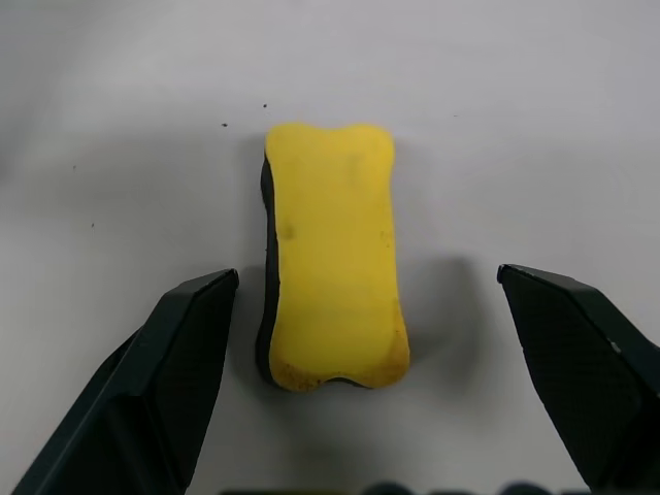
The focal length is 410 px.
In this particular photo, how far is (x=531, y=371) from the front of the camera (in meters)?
0.09

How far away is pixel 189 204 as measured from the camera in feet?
0.37

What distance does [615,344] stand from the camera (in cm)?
6.4

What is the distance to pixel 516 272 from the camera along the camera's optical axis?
0.305 ft

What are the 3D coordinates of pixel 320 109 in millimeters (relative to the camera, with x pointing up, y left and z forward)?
(44, 1, 131)

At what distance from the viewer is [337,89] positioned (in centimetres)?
13.5

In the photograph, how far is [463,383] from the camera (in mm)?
103

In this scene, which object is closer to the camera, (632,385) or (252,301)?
(632,385)

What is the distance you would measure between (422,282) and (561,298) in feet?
0.14

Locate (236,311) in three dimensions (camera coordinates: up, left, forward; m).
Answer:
(-0.017, 0.023, 0.106)

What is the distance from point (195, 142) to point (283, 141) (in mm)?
33

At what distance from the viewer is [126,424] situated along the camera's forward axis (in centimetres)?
5.8

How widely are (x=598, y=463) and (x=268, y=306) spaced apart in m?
0.07

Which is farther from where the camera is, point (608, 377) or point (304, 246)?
point (304, 246)

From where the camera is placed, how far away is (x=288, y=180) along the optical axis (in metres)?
0.10

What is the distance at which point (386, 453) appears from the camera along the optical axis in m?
0.10

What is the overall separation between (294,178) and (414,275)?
43 mm

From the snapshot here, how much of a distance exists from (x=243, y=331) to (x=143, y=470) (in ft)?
0.15

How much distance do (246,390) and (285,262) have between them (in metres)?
0.03

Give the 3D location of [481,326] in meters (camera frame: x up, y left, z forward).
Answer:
(-0.021, -0.042, 0.109)

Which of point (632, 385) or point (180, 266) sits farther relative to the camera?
point (180, 266)
